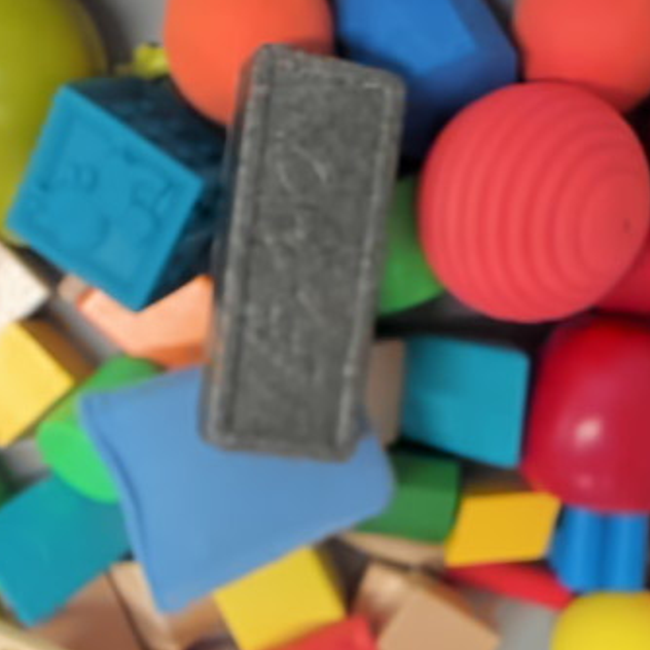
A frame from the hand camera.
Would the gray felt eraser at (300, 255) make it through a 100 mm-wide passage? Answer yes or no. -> Yes
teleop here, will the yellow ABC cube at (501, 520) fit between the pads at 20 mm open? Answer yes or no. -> No
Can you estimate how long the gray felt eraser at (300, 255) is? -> 127 mm
